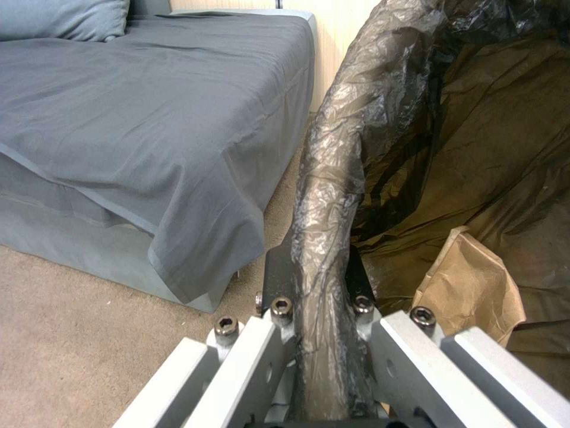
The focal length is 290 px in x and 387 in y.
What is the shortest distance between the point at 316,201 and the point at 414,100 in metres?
0.07

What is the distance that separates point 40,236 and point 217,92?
0.47m

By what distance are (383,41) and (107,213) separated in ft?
1.44

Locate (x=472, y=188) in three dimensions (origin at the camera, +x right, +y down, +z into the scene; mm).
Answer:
(130, -15, 199)

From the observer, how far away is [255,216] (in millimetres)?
482

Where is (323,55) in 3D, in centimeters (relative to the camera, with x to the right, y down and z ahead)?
(13.6, -41.7, 99.4)

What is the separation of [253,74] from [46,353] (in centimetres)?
55.6

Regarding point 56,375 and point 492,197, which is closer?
point 492,197

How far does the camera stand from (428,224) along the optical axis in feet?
0.72

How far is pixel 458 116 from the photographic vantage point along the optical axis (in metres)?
0.17

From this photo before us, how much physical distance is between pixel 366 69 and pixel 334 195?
0.05 m

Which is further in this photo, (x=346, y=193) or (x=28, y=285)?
(x=28, y=285)

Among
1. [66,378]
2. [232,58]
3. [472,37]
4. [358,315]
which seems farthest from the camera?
[232,58]

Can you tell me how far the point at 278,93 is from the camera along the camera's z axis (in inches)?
23.83

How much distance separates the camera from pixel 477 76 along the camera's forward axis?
159mm

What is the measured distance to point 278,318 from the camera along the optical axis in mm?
99

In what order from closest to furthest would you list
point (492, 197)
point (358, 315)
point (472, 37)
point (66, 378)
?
point (358, 315), point (472, 37), point (492, 197), point (66, 378)

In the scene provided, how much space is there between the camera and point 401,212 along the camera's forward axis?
0.698 ft

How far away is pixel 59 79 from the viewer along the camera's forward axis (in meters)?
0.60

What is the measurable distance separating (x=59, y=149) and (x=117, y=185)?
112mm

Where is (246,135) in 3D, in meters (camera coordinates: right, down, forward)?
(-0.063, -0.102, 0.479)

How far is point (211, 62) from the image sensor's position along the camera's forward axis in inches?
24.35

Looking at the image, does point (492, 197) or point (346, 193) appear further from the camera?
point (492, 197)
